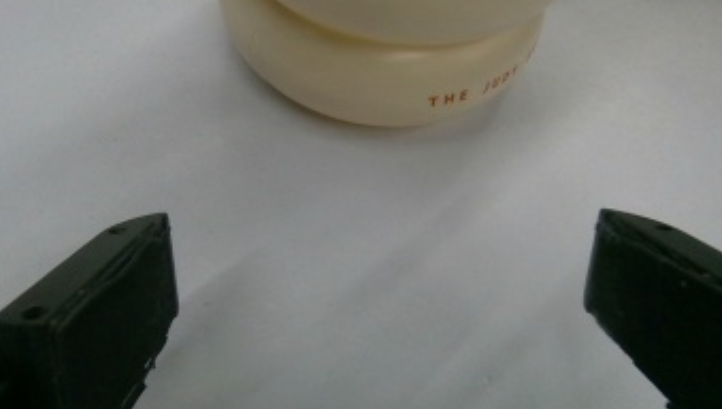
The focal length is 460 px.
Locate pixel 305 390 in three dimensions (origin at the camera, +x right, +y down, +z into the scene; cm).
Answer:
(-1.3, 4.4, 10.9)

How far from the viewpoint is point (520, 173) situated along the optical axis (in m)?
0.147

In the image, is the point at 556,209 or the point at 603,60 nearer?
the point at 556,209

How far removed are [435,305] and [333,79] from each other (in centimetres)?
6.6

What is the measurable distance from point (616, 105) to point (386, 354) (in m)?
0.121

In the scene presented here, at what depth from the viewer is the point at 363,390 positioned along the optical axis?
0.111 m

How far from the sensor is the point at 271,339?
0.114 metres

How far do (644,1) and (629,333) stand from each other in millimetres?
172

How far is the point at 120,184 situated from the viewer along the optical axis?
0.416ft

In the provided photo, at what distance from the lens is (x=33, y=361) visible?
0.056 metres

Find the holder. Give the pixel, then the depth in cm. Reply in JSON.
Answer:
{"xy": [392, 35], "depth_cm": 10.7}

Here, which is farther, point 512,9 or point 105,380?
point 512,9

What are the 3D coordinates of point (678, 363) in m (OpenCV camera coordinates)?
(0.048, 0.024, 0.072)

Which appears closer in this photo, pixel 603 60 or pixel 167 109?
pixel 167 109

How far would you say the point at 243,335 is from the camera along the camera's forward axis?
0.113m

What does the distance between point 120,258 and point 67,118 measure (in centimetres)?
8.6

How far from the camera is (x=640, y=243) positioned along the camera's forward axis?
77mm

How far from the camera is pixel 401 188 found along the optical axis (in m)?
0.139
